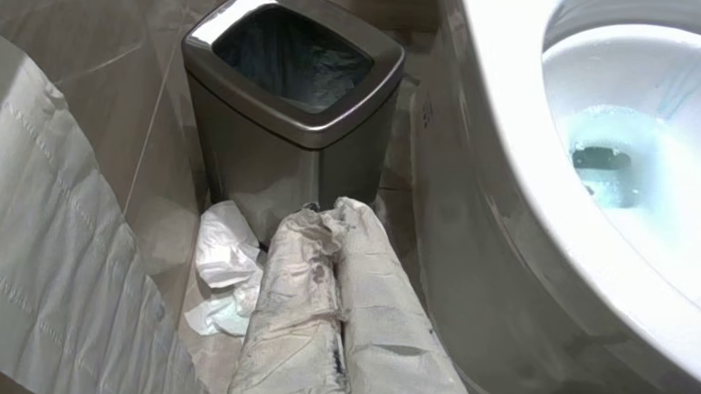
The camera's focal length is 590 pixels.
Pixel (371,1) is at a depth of 109.1 cm.
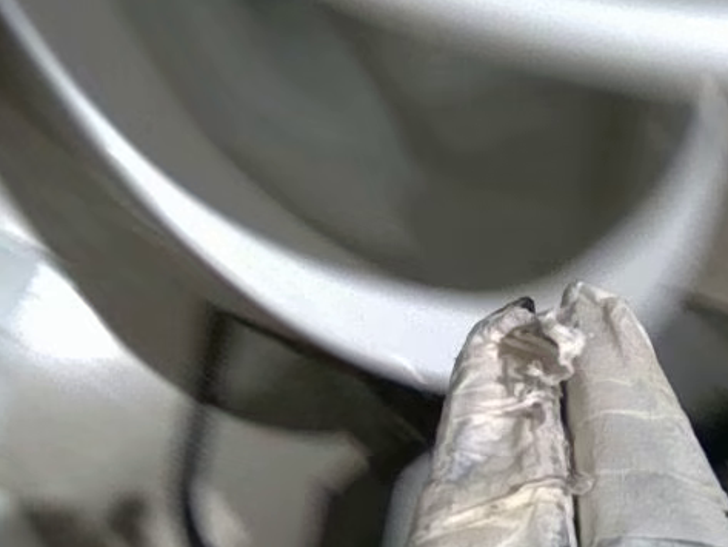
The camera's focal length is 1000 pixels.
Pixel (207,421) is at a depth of 88.5 cm.
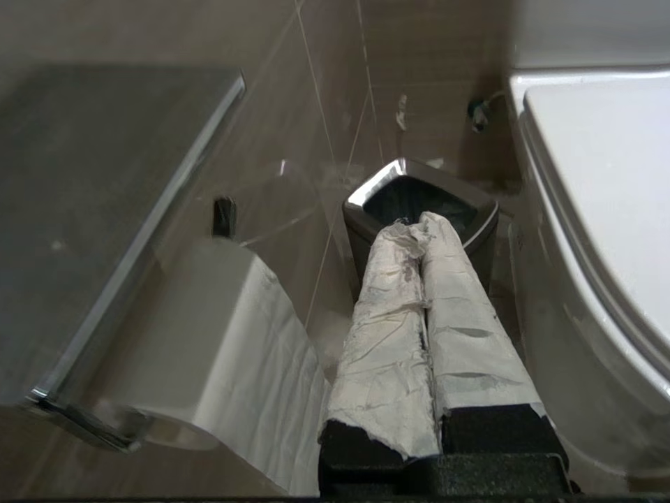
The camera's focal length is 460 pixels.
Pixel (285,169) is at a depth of 55.3 cm.
